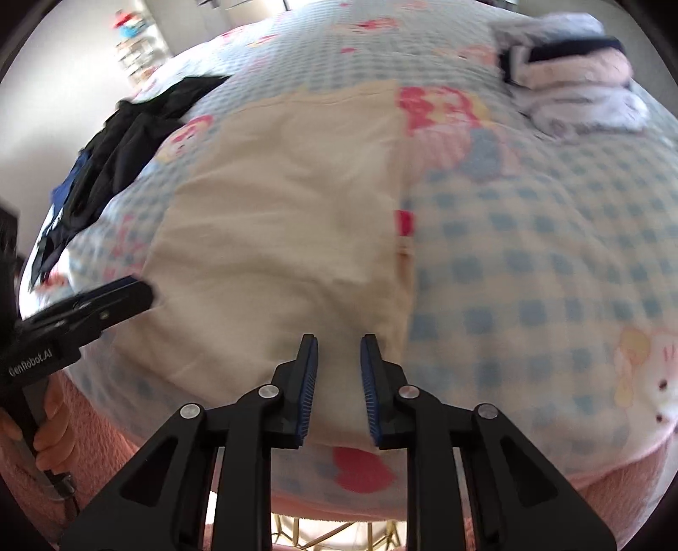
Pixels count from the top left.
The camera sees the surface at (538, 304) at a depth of 107mm.
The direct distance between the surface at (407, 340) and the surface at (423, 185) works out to 111mm.
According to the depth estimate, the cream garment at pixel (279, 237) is 142mm from the camera.
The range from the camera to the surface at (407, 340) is 127mm.
